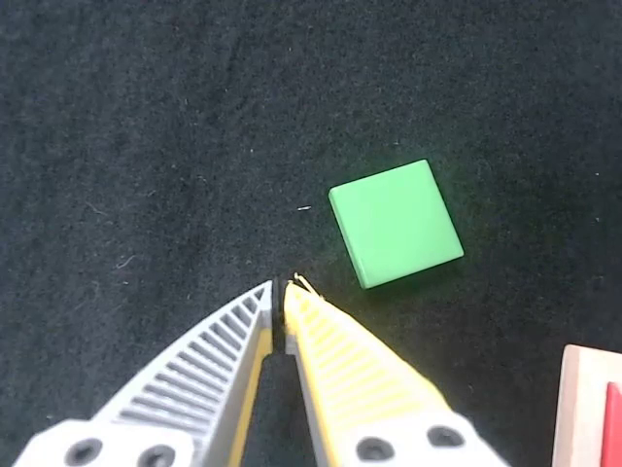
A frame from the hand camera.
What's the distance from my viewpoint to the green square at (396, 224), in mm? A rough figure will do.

145 millimetres

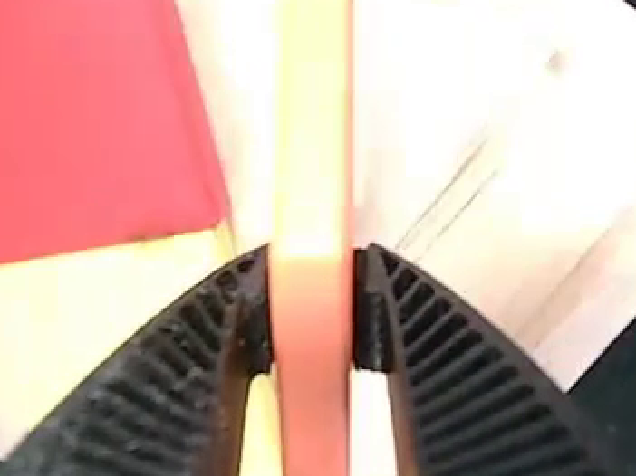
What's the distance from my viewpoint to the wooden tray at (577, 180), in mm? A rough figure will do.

126 millimetres

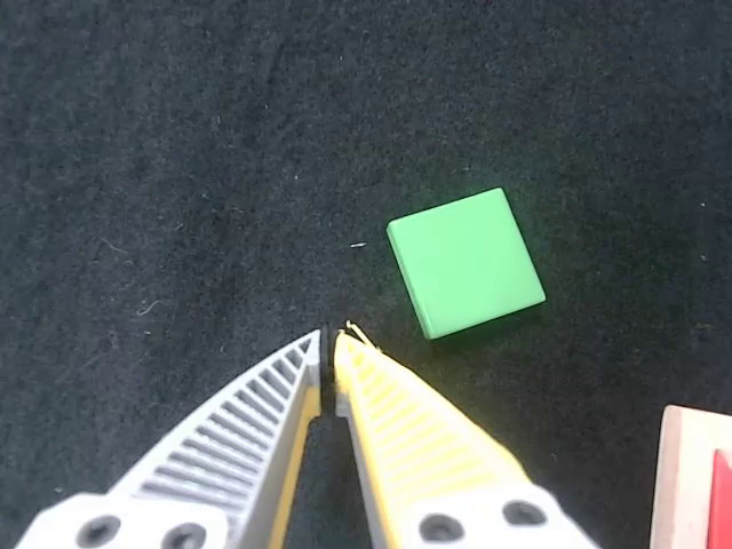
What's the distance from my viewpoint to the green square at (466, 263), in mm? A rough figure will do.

145 millimetres

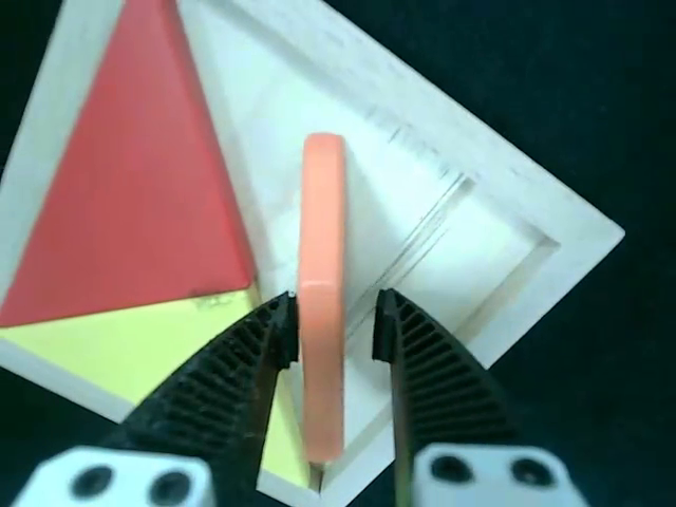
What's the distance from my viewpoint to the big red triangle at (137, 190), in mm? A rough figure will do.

107 millimetres

